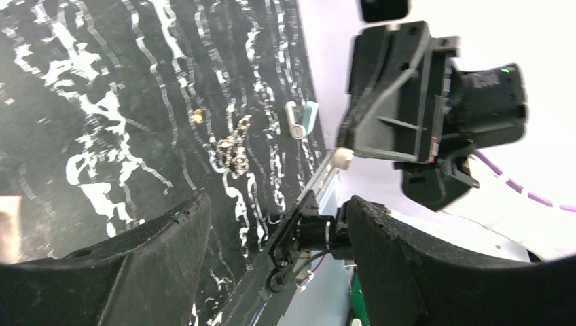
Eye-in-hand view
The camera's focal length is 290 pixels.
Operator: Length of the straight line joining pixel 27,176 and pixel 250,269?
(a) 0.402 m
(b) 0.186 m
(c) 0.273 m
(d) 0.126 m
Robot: c
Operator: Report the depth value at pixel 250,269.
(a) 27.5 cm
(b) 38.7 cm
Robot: b
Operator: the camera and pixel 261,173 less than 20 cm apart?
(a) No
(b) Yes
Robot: a
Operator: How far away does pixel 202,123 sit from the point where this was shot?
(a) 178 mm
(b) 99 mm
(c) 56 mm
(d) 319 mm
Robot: d
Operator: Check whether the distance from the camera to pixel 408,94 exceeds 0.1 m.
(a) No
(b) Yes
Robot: b
